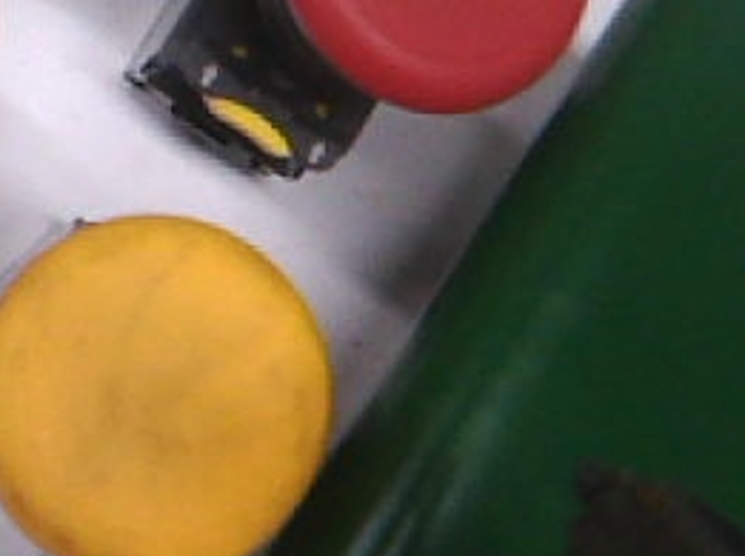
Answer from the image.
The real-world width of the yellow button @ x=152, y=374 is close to 3.7 centimeters.
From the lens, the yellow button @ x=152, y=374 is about 14.3 centimeters away.
